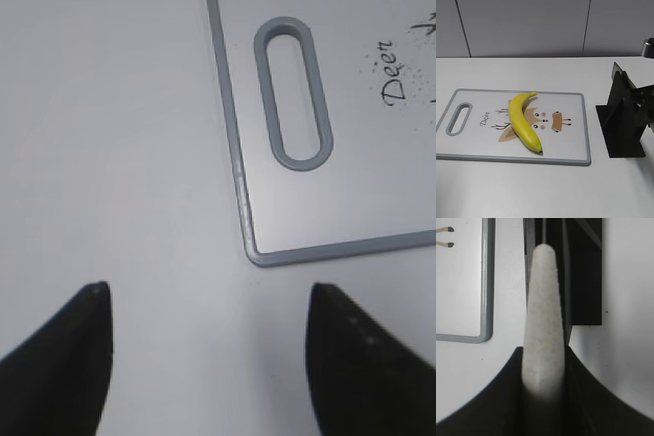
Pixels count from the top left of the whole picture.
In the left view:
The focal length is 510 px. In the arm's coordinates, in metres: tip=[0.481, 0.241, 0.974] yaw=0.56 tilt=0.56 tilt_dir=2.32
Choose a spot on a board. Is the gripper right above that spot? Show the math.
Board: at (364, 158)
Spot straight below the gripper: (240, 296)
Gap right in the picture ≈ 0.081 m
Gap up in the picture ≈ 0.090 m
Picture right, in the arm's axes = (cos(yaw), sin(yaw)) = (cos(0.56), sin(0.56)) = (0.847, 0.531)
Picture up, in the arm's axes = (-sin(yaw), cos(yaw)) = (-0.531, 0.847)
Move = gap right × picture right + gap up × picture up = 0.081 × (0.847, 0.531) + 0.090 × (-0.531, 0.847) = (0.021, 0.119) m
Goal = tip + move = (0.481, 0.241) + (0.021, 0.119) = (0.502, 0.360) m
Length of the move = √(0.021² + 0.119²) = 0.121 m
Lined up (within 0.02 m)? 0.121 ≥ 0.02, so no
